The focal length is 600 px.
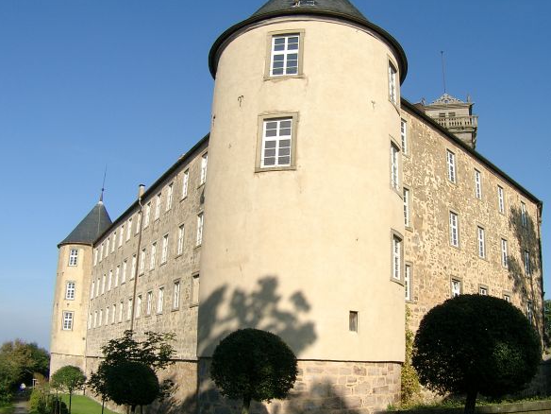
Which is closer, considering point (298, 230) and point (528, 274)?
point (298, 230)

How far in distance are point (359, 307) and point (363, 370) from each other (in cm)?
184

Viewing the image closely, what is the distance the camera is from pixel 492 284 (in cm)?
2900

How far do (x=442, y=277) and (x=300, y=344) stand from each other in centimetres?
1104

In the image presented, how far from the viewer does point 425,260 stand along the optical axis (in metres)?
24.4

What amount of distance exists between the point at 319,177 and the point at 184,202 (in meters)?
13.9

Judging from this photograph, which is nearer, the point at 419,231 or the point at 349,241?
the point at 349,241

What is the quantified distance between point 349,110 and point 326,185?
2.68 metres

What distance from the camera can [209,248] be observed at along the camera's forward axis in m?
18.7

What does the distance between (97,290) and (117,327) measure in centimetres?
1043

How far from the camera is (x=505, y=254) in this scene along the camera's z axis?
31166 millimetres

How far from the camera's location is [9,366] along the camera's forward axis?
4692 centimetres

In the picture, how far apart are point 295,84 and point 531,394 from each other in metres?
20.5

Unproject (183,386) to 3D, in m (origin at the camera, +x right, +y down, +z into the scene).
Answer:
(-3.85, 7.51, 25.34)

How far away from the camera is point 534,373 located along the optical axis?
32.9 feet

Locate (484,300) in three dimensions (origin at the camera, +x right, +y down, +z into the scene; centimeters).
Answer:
(367, 163, 1025)

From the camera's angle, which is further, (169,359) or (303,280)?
(169,359)

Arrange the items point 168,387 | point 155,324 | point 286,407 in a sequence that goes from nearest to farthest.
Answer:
point 286,407 → point 168,387 → point 155,324

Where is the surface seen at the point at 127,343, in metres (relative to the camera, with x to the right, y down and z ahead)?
(-4.77, 4.42, 19.67)

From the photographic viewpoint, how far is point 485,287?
92.9 feet

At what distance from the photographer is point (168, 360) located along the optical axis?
21426 millimetres

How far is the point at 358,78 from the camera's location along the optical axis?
18.9m

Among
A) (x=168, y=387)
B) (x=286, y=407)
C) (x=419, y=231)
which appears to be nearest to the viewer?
(x=286, y=407)
